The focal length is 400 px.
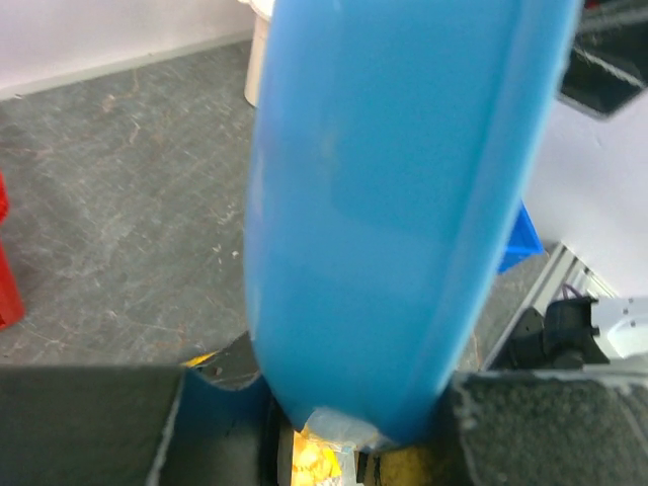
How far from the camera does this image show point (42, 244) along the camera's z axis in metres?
0.450

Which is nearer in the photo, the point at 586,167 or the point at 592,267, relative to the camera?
the point at 586,167

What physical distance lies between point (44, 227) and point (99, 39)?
0.317 meters

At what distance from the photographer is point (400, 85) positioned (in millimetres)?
53

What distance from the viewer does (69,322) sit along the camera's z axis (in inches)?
16.62

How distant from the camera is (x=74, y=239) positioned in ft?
1.528

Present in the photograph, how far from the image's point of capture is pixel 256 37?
0.578 metres

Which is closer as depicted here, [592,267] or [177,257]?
[177,257]

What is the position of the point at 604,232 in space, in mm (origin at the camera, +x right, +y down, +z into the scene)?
(517, -22, 739)

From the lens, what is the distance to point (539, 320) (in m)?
0.655

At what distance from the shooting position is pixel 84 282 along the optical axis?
1.465ft

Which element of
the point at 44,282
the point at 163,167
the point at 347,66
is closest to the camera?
the point at 347,66

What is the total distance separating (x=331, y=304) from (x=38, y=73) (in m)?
0.691

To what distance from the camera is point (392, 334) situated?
0.203 feet

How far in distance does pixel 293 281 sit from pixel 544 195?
0.837m

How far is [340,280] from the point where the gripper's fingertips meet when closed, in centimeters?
8.8

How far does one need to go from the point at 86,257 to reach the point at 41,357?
0.387 ft

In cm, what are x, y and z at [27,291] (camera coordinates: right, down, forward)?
(-32.5, 5.0, 42.2)

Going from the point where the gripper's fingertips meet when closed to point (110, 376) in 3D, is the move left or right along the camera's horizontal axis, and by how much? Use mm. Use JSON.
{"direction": "left", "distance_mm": 17}

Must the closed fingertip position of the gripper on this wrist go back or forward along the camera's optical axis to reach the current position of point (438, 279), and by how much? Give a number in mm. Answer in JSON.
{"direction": "back", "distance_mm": 91}

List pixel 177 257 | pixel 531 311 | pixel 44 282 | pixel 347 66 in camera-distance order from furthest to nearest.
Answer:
pixel 531 311 > pixel 177 257 > pixel 44 282 > pixel 347 66

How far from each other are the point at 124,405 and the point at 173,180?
1.862 feet

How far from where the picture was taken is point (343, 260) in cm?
6.1

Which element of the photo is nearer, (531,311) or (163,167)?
(163,167)

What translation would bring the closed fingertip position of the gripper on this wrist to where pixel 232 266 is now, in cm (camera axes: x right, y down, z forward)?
(-12.6, 1.0, 37.3)

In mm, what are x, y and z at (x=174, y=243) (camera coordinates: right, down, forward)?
(-200, -1, 508)

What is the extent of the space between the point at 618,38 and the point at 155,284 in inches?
18.65
